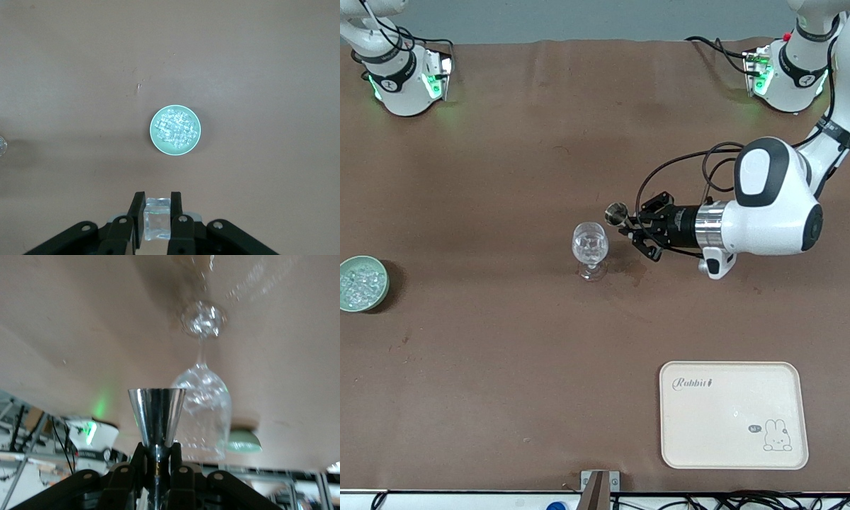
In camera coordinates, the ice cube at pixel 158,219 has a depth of 140 mm.
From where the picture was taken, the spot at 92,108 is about 592 mm away.
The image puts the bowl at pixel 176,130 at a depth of 573 mm.
